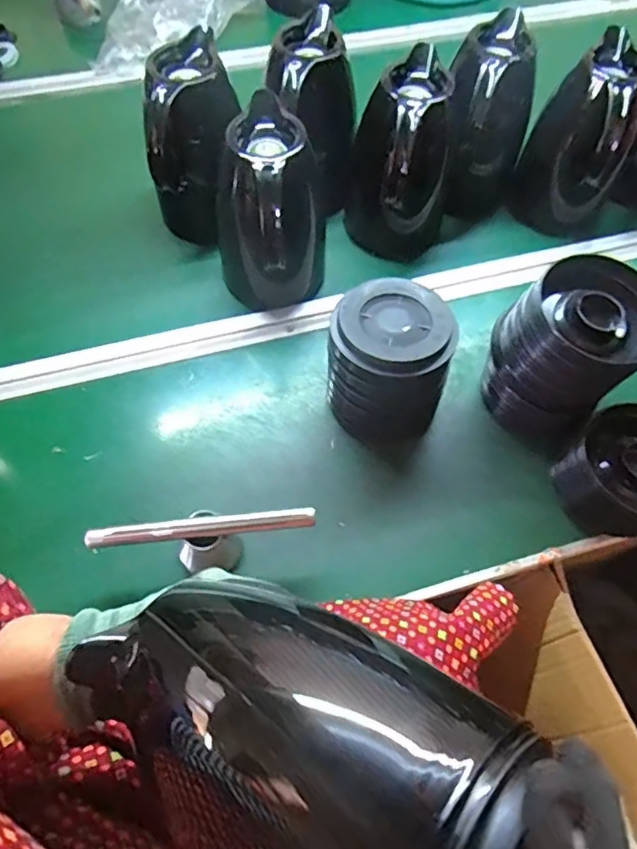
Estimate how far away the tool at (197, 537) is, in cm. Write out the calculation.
Edges: (83, 541), (315, 524)
True span across the line of sight: about 21.9 cm
Span in the image = sqrt((315 - 83)^2 + (541 - 524)^2) = 233 px
Focal length: about 570 px
Depth = focal length * true span / span in the image = 570 * 21.9 / 233 = 53.6 cm
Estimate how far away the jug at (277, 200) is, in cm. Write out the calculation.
Edges: (260, 88), (280, 309)
True span across the line of sight: about 24.7 cm
Span in the image = sqrt((280 - 260)^2 + (309 - 88)^2) = 222 px
Depth = focal length * true span / span in the image = 570 * 24.7 / 222 = 63.4 cm
